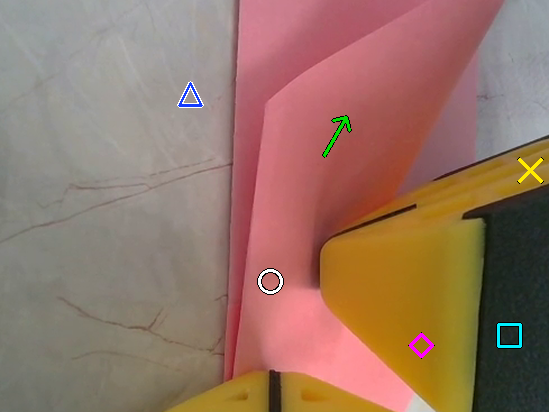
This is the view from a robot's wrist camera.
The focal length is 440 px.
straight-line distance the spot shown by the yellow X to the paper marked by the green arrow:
3.8 centimeters
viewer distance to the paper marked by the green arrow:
9.9 centimeters
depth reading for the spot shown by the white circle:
9.0 centimeters
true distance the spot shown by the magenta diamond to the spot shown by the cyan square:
1.4 centimeters
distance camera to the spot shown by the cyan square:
6.5 centimeters
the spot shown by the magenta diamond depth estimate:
7.4 centimeters
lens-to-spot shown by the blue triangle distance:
7.8 centimeters
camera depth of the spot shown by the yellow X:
8.1 centimeters
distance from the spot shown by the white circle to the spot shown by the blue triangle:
3.9 centimeters
